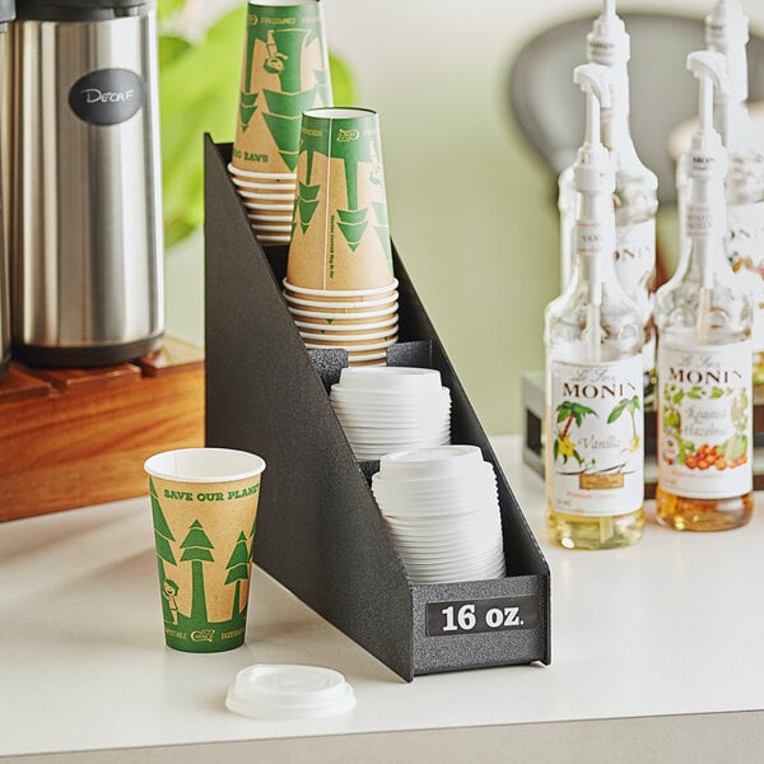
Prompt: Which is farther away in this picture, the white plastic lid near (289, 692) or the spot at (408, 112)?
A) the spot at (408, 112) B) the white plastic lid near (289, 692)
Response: A

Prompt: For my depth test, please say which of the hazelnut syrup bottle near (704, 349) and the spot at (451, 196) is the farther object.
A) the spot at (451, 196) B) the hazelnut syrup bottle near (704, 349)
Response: A

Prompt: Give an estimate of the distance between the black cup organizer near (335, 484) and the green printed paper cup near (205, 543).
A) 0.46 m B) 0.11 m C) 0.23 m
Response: B

